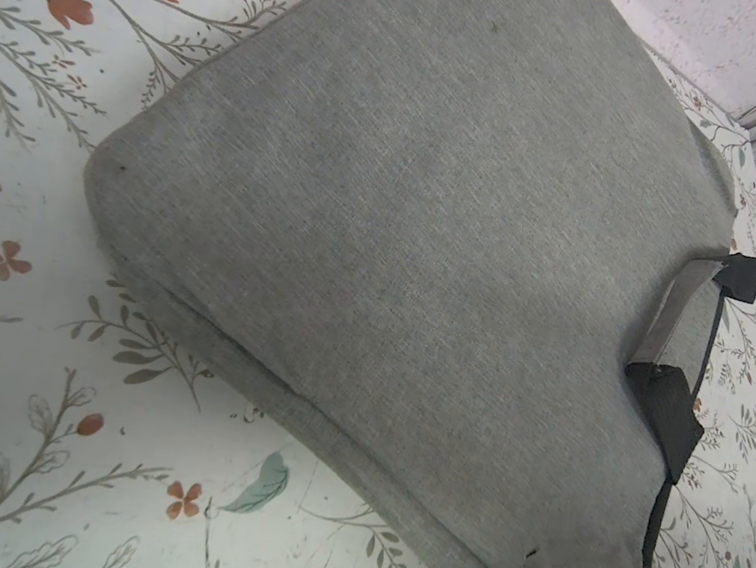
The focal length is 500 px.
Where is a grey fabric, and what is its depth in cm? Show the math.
Location: (408, 207)
Endpoints: (285, 17), (642, 541)
Size in the image = √((642 − 285)² + (541 − 17)²) = 634 px
True size ≈ 26.6 cm
Depth = focal length × true size / size in the image = 500 × 26.6 / 634 = 21.0 cm
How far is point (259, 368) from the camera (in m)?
0.164
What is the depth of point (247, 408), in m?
0.183
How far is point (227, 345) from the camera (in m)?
0.161
